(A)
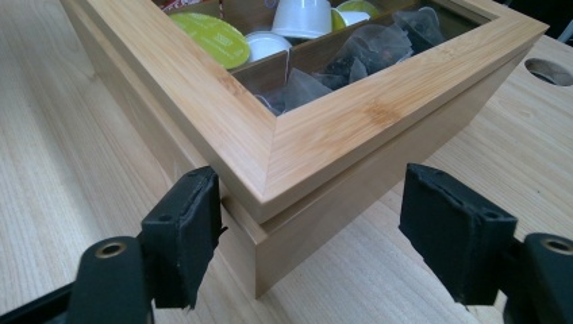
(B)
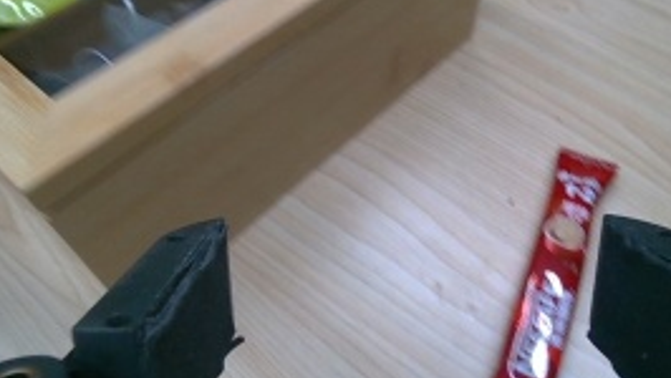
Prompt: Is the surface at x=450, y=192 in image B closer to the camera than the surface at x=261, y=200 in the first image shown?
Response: no

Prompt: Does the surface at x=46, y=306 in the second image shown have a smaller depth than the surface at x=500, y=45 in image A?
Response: no

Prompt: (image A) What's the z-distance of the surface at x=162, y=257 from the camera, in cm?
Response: approximately 6.3 cm

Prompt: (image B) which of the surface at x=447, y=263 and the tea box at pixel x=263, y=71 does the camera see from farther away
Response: the surface at x=447, y=263

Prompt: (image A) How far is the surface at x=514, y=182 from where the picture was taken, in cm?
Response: approximately 21.6 cm

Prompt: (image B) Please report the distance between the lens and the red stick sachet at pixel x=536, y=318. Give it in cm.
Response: approximately 19.7 cm

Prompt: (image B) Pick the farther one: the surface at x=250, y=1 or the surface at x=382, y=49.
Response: the surface at x=382, y=49

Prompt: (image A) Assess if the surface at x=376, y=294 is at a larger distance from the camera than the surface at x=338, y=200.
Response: yes

